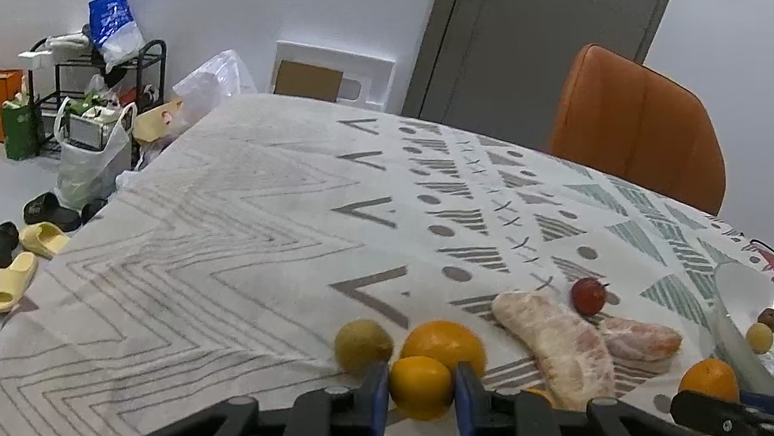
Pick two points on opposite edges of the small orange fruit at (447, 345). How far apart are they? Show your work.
True size ≈ 3.5 cm
Edges: (410, 333), (485, 359)
Size in pixels = √((485 - 410)² + (359 - 333)²) = 79 px
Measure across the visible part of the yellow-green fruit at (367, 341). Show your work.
True size ≈ 2.4 cm
Edges: (336, 358), (386, 332)
Size in pixels = √((386 - 336)² + (358 - 332)²) = 56 px
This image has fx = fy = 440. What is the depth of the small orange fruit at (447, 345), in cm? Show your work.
Depth = focal length × true size / size in pixels = 440 × 3.5 / 79 = 19.5 cm
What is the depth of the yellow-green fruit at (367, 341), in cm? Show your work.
Depth = focal length × true size / size in pixels = 440 × 2.4 / 56 = 18.9 cm
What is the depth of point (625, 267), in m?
0.34
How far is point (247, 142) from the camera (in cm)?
33.5
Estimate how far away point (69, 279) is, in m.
0.17
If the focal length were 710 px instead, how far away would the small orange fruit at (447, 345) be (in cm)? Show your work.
Depth = focal length × true size / size in pixels = 710 × 3.5 / 79 = 31.5 cm
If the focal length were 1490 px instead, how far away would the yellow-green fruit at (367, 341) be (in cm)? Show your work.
Depth = focal length × true size / size in pixels = 1490 × 2.4 / 56 = 63.9 cm
